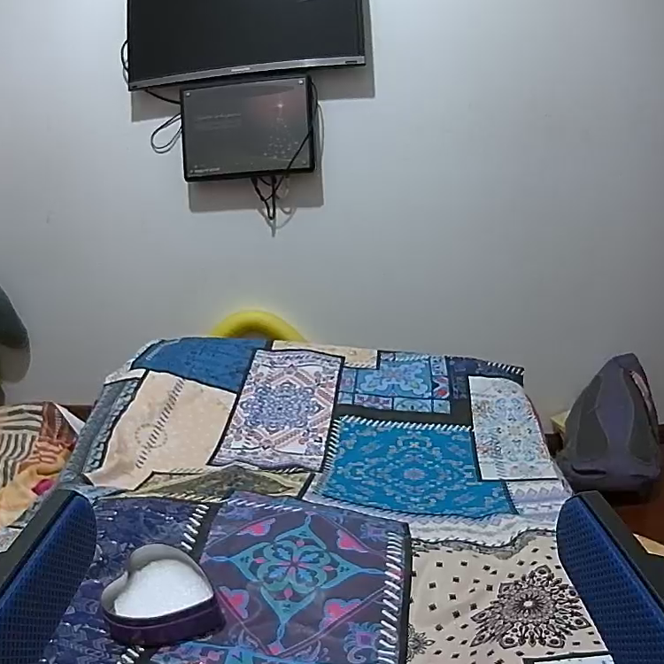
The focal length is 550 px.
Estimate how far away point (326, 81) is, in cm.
151.4
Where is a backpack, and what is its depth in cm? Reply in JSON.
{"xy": [612, 428], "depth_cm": 146.8}
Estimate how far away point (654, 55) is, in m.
1.375
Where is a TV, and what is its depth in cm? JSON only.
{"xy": [252, 9], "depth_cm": 140.1}
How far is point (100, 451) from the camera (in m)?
0.771
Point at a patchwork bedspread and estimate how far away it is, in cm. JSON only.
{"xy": [346, 588], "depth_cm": 44.9}
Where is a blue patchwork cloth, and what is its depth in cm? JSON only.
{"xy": [204, 360], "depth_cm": 100.5}
